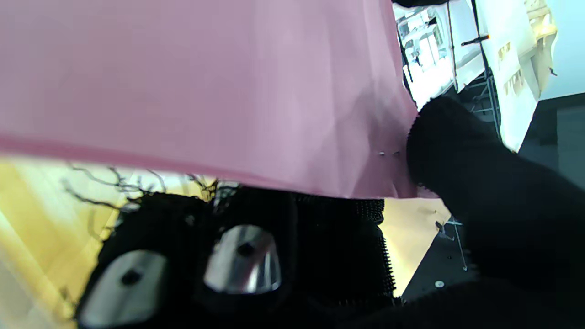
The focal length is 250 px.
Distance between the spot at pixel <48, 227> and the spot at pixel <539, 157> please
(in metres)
around 5.05 meters
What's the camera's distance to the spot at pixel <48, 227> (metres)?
around 0.34 meters
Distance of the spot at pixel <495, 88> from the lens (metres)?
around 1.29 meters
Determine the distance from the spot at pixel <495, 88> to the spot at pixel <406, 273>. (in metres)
around 1.10 meters
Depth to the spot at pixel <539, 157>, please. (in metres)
around 3.54 meters
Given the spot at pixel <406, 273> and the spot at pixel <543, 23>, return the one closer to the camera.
the spot at pixel <406, 273>
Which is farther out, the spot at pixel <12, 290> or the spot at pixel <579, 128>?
the spot at pixel <579, 128>
